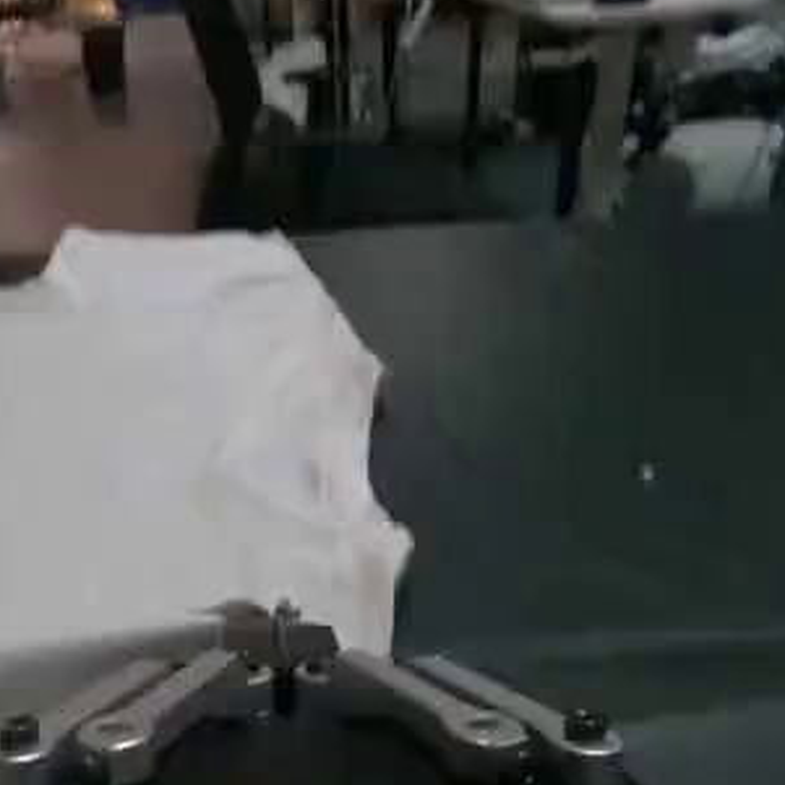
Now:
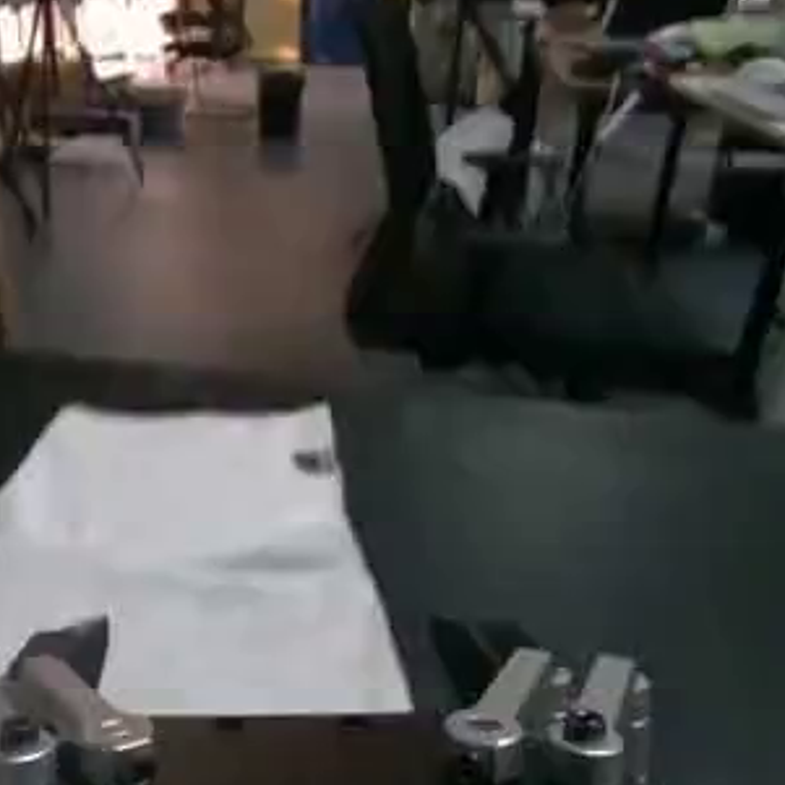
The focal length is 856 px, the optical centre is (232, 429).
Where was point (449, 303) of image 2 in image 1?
[289, 209]
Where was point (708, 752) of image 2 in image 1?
[480, 413]
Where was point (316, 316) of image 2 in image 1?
hidden
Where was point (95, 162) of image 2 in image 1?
out of view
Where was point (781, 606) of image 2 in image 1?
[533, 326]
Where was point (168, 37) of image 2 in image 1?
out of view
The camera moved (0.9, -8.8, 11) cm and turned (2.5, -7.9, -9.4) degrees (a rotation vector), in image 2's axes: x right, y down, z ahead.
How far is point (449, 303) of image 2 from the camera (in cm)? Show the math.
Same point in image 1: (289, 209)
Lens distortion: small
Without the rotation = (289, 209) rotated by (-2.5, 7.9, 9.4) degrees = (441, 266)
Parallax in y = 266 - 303 = -37 px
Pixels from centre = 266 - 429 = -163 px
Depth = (focal length * move down - pixels from centre * move ahead) / parallax = (856 * (-8.8) - (-163) * 11) / (-37) = (-7532.8 - (-1793)) / (-37) = -5739.8 / (-37) = 155.1 cm
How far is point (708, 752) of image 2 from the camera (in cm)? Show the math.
Same point in image 1: (480, 413)
Lens distortion: small
Without the rotation = (480, 413) rotated by (-2.5, 7.9, 9.4) degrees = (610, 503)
Parallax in y = 503 - 752 = -249 px
Pixels from centre = 503 - 429 = 74 px
Depth = (focal length * move down - pixels from centre * move ahead) / parallax = (856 * (-8.8) - 74 * 11) / (-249) = (-7532.8 - 814) / (-249) = -8346.8 / (-249) = 33.5 cm
